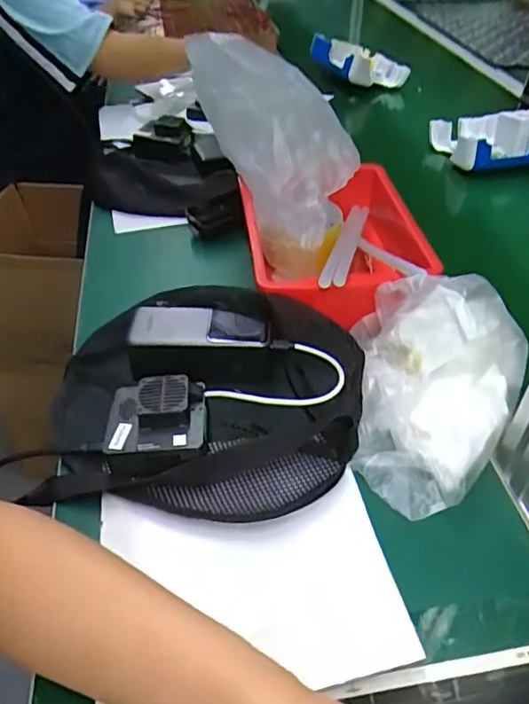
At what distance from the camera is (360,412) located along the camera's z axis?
17.73 inches

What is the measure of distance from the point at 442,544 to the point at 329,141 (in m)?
0.410

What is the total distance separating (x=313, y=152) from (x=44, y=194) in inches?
29.40

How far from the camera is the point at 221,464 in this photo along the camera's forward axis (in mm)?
443

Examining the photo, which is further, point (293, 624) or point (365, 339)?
point (365, 339)

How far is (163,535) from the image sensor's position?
0.429m

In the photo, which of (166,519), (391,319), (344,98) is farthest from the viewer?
(344,98)

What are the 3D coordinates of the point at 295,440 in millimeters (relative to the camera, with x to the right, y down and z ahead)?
(24, 70, 446)

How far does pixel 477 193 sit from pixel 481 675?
0.715 metres

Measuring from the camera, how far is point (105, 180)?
976 mm

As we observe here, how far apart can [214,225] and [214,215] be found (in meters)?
0.014

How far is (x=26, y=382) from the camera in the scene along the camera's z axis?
1135mm

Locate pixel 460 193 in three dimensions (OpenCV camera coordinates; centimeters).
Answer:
(30.1, -24.3, 86.3)

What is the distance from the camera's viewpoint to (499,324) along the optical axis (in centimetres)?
46.7

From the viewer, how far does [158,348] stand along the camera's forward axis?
50.1 cm

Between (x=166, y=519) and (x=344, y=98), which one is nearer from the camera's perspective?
(x=166, y=519)

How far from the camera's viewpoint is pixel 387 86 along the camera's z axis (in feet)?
3.535

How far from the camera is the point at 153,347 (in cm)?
50.0

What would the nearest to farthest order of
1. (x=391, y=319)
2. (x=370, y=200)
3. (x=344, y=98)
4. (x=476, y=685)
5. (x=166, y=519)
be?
(x=476, y=685)
(x=166, y=519)
(x=391, y=319)
(x=370, y=200)
(x=344, y=98)

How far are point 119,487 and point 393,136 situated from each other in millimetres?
971

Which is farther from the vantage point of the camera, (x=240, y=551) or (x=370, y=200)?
(x=370, y=200)

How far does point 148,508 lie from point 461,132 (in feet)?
2.539

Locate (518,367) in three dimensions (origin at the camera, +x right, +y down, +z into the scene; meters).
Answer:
(0.209, 0.013, 0.461)
